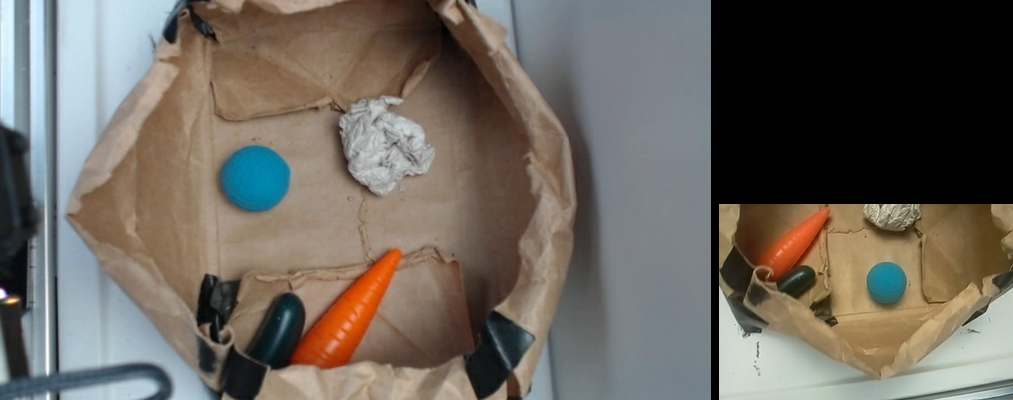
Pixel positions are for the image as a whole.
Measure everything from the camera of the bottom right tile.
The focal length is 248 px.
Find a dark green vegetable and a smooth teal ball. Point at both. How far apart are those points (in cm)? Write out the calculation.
Dark green vegetable: pixel (795, 280), depth: about 24.6 cm
Smooth teal ball: pixel (886, 283), depth: about 24.1 cm
Gap in the image plane: about 9.0 cm
Depth gap = 24.6 - 24.1 = 0.5 cm
Straight-line distance = sqrt(gap in the image plane^2 + depth gap^2) = sqrt(9.0^2 + 0.5^2) = 9.0 cm
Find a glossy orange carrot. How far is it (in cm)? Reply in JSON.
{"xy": [792, 241], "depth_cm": 25.0}
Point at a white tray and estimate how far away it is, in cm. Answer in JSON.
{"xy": [851, 378], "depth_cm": 26.8}
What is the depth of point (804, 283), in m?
0.250
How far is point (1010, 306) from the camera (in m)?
0.273
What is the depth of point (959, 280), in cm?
26.4
